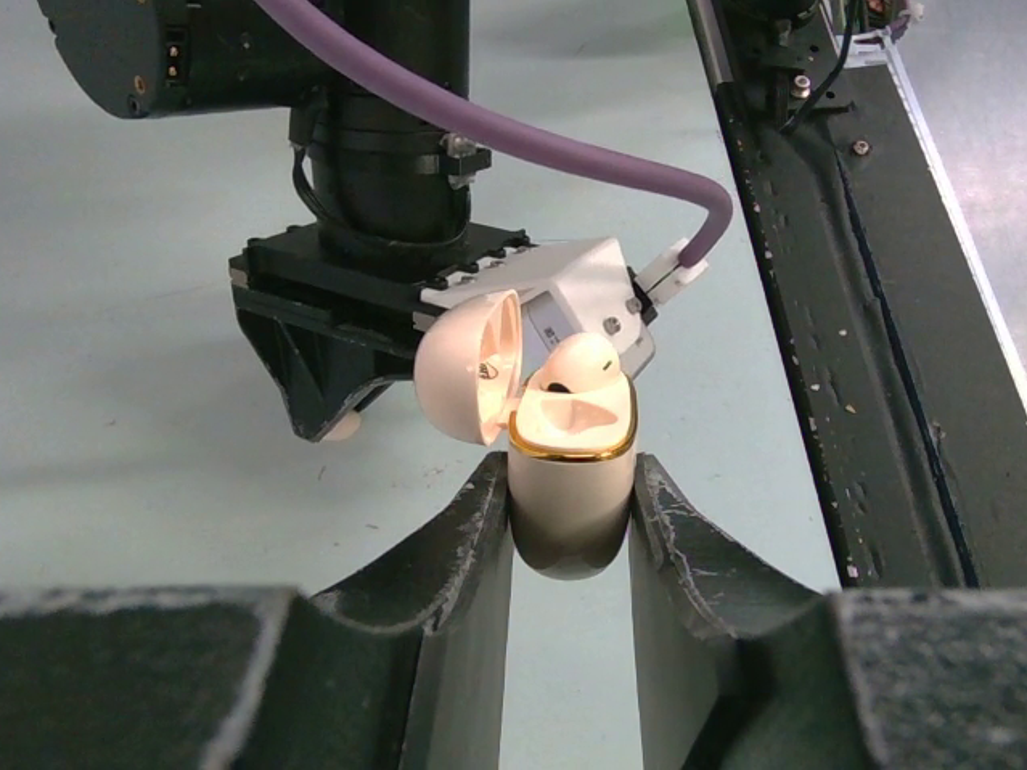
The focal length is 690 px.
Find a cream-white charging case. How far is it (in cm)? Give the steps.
Location: (563, 412)
Edge pixels: (466, 302), (624, 535)
Span in the image = √((624 − 466)² + (535 − 302)²) = 282 px
True span ≈ 5.1 cm
Depth = focal length × true span / span in the image = 690 × 5.1 / 282 = 12.5 cm
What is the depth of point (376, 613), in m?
0.071
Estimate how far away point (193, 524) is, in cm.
32.1
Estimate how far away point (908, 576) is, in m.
0.333
